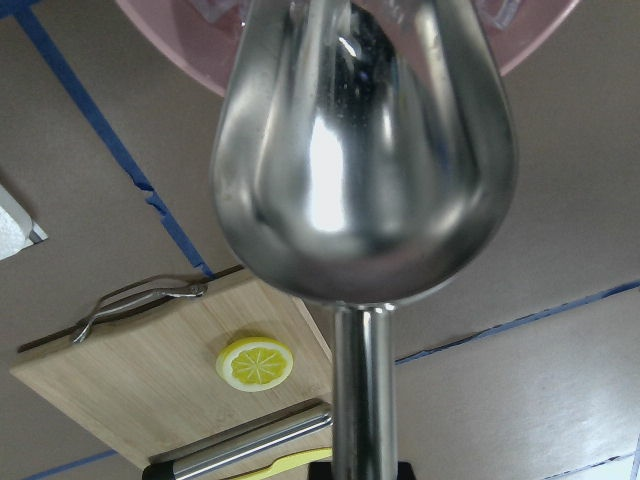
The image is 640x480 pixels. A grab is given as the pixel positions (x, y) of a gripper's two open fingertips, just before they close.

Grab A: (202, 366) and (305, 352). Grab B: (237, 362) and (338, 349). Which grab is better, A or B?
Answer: A

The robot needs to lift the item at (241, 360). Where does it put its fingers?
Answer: [[203, 359], [304, 350]]

